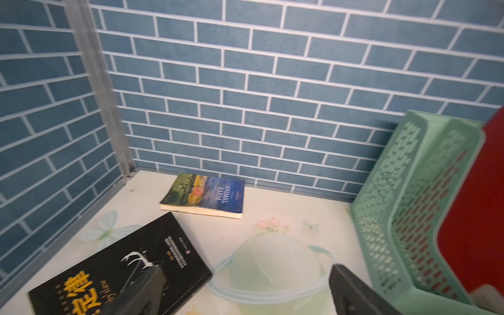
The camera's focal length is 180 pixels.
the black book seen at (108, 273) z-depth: 28.1 cm
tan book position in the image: not found
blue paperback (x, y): (205, 194)
